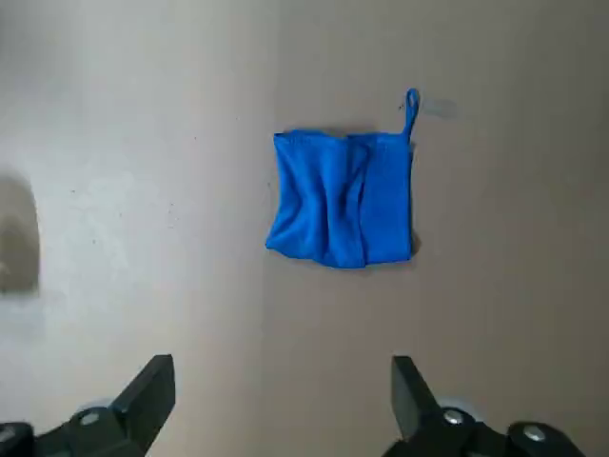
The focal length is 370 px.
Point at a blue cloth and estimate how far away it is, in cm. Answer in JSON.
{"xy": [343, 213], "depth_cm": 40.6}
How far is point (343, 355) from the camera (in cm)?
46.3
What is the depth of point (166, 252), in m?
0.44
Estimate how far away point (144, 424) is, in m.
0.12
